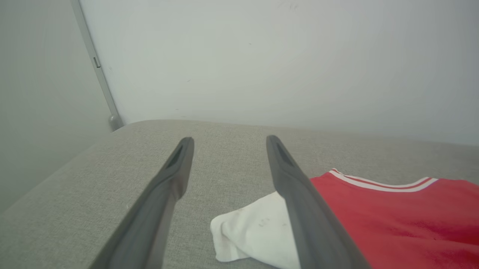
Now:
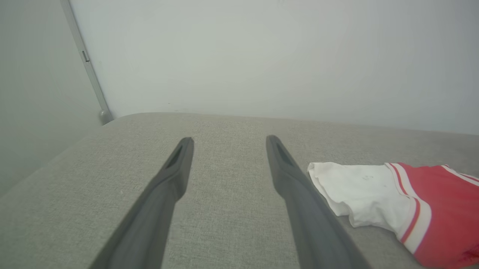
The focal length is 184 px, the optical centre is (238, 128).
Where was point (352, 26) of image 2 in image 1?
[366, 33]
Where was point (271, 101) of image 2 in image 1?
[281, 108]
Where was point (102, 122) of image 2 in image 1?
[112, 128]
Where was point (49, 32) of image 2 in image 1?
[62, 39]
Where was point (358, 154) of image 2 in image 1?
[373, 170]
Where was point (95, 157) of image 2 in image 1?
[102, 167]
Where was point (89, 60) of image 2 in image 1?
[100, 66]
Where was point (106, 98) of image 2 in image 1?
[116, 103]
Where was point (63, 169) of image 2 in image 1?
[70, 179]
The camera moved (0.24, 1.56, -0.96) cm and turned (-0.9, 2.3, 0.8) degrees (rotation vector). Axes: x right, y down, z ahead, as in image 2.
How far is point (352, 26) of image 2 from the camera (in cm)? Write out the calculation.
Match in image 1: (366, 33)
Lens distortion: small
Corrected for the turn = (366, 33) rotated by (0.9, -2.3, -0.8) degrees = (355, 30)
Disparity in y = 30 - 26 = 4 px, too small to triangulate
Depth by eye ≈ 47.5 cm
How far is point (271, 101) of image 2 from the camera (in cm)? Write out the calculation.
Match in image 1: (281, 108)
Lens distortion: small
Corrected for the turn = (281, 108) rotated by (0.9, -2.3, -0.8) degrees = (273, 105)
Disparity in y = 105 - 101 = 4 px, too small to triangulate
Depth by eye ≈ 61.2 cm
